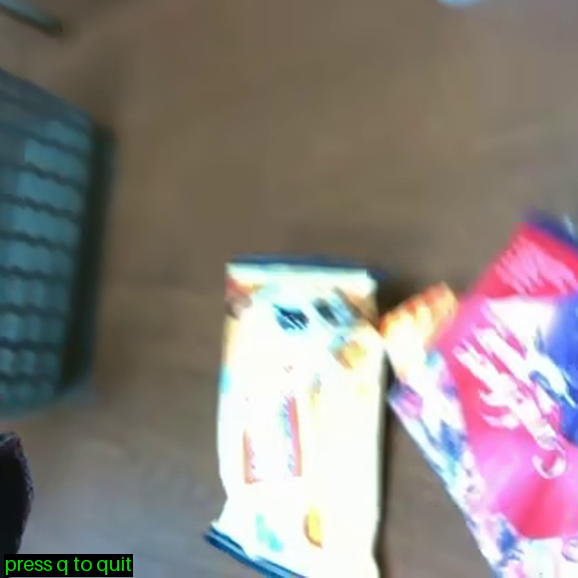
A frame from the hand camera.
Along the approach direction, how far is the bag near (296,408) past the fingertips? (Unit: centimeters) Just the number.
22.9
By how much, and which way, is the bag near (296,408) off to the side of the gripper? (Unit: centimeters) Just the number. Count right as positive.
-0.7
